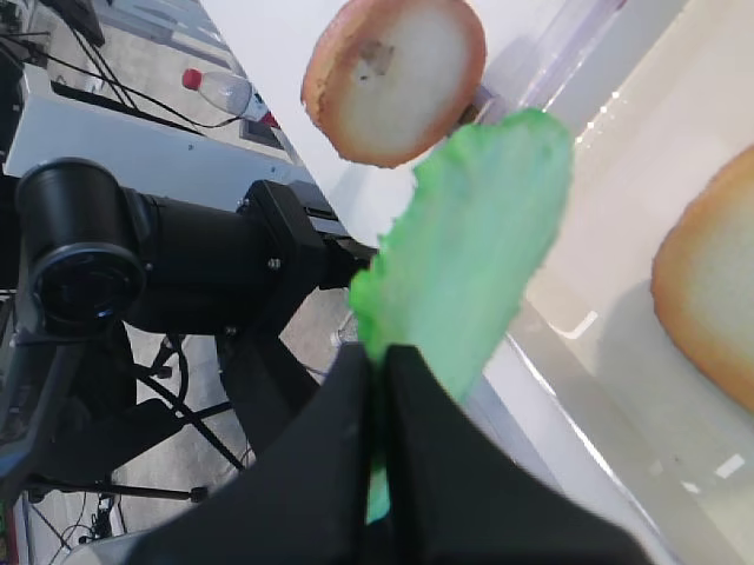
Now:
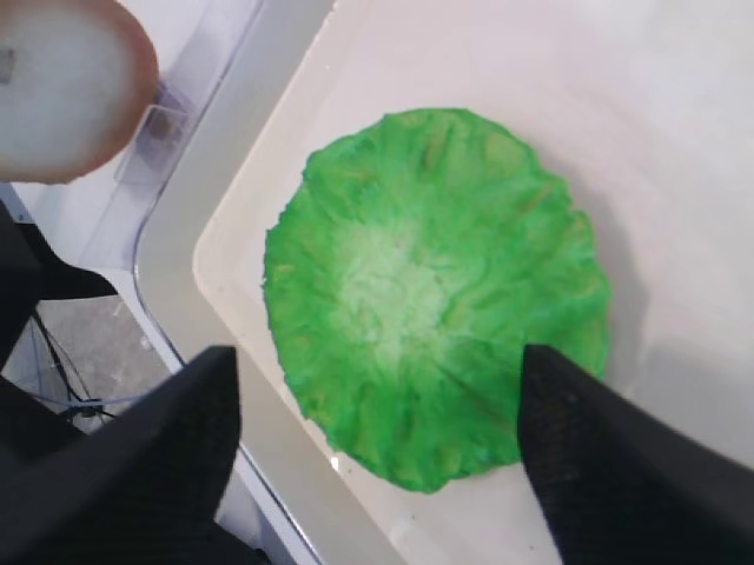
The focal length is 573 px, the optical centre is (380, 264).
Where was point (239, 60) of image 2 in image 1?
[588, 57]
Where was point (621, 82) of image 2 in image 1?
out of view
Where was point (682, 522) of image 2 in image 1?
on the gripper
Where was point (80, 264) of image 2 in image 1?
[372, 241]
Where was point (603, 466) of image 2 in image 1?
on the gripper
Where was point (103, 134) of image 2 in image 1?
[428, 125]
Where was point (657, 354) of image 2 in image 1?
out of view
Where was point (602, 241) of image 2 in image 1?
out of view
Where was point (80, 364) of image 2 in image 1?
hidden
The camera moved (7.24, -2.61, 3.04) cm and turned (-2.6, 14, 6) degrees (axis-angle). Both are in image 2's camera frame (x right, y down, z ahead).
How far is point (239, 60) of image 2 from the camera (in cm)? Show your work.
In image 1: (588, 57)
Lens distortion: small
Corrected for the turn = (588, 57) rotated by (2.6, -14, -6) degrees = (419, 26)
Parallax in x = 419 - 239 = 180 px
Pixels from centre = 419 - 380 = 39 px
Depth = (focal length · move right - pixels from centre · move ahead) / parallax = (573 · 7.24 - 39 · 3.04) / 180 = (4148.52 - 118.56) / 180 = 4029.96 / 180 = 22.4 cm
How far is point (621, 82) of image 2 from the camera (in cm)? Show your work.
In image 1: out of view, so can't triangulate
Depth by eye ≈ 17.4 cm
